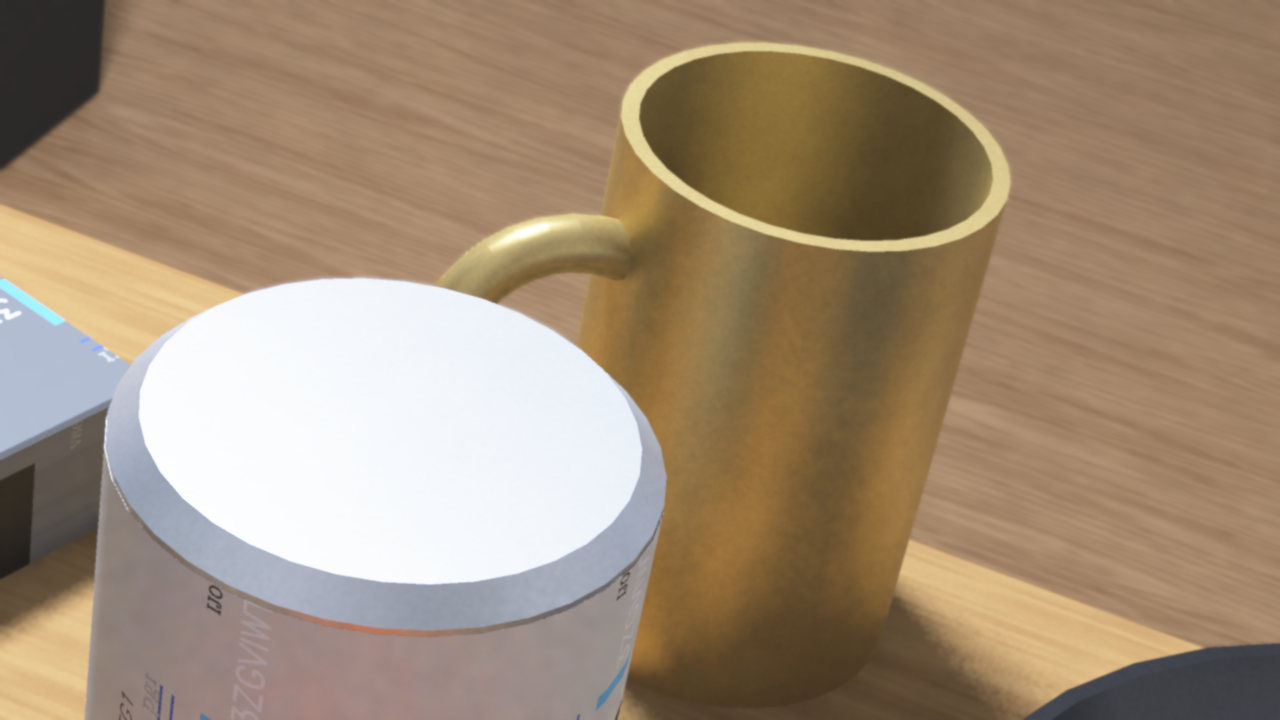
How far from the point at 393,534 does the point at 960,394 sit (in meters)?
1.783

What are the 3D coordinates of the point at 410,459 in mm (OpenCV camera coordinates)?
(-30, 13, 356)

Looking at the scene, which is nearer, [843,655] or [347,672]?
[347,672]

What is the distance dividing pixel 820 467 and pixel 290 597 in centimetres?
14.9

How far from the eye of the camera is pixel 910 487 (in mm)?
483

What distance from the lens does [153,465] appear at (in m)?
0.347

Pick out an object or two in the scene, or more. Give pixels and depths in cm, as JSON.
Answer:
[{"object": "mug", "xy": [775, 344], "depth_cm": 44.9}]

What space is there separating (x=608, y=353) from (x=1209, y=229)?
77.66 inches

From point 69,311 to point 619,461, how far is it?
0.227 m

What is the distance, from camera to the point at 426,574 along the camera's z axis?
33.8cm

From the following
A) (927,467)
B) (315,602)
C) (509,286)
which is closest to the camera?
(315,602)

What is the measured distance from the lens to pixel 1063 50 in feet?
8.560

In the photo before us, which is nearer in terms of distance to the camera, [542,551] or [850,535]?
[542,551]

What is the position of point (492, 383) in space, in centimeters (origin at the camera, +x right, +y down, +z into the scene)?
(-2.0, 0.3, 37.3)

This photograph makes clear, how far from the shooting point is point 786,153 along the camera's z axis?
502mm

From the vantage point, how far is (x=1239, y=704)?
47.4cm

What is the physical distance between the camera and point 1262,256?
235.4cm

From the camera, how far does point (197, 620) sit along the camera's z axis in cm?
34.2
